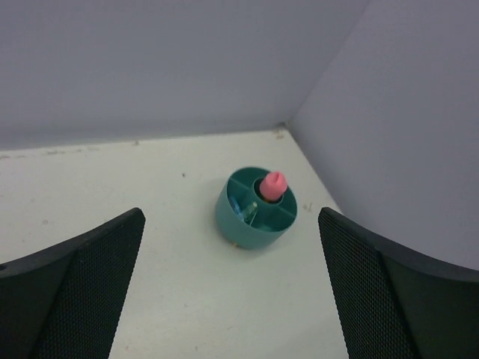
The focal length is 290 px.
fingertips to the pink-capped glue stick at pixel (273, 186) along approach axis (centimeters):
24.8
the pink-capped glue stick at pixel (273, 186) left/right of gripper:
right
